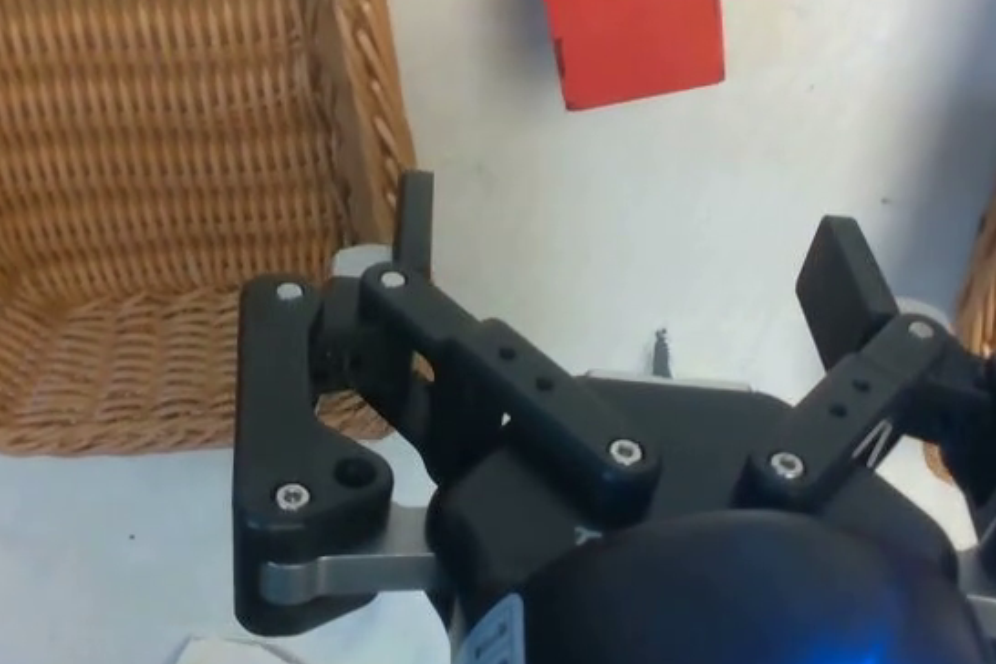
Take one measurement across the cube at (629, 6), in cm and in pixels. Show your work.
True size: about 4.7 cm
Edges: (548, 13), (719, 0)
Size in the image = sqrt((719 - 548)^2 + (13 - 0)^2) = 171 px
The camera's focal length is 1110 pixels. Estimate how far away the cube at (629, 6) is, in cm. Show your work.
Distance = focal length * true size / size in the image = 1110 * 4.7 / 171 = 30.5 cm
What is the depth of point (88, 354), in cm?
42.9
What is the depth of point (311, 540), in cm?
14.1
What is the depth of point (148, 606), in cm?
59.5
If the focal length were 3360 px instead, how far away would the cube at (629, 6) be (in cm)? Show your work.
Distance = focal length * true size / size in the image = 3360 * 4.7 / 171 = 92.4 cm
